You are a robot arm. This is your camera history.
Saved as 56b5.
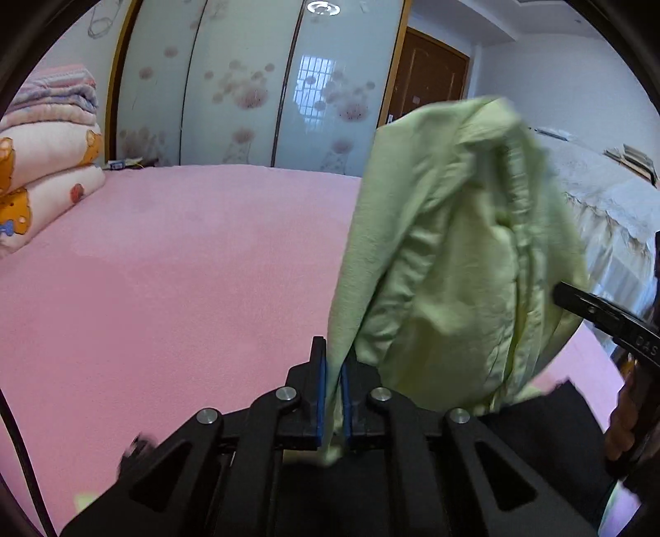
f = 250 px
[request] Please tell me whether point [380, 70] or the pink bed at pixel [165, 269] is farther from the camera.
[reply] point [380, 70]
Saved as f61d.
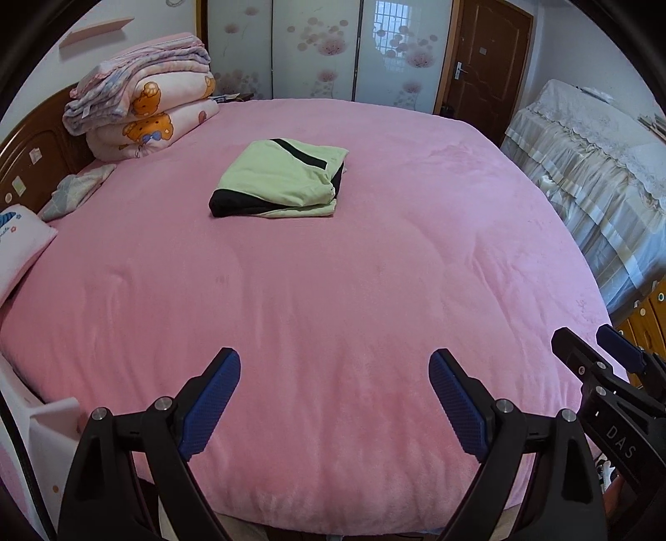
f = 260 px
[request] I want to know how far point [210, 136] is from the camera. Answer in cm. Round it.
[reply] 85 cm
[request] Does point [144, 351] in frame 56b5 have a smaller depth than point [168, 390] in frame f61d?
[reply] yep
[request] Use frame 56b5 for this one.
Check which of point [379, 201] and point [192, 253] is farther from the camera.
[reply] point [192, 253]
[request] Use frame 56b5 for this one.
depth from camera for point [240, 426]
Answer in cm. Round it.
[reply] 7 cm
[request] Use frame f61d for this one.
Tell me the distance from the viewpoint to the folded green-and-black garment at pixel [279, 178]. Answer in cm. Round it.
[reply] 48 cm
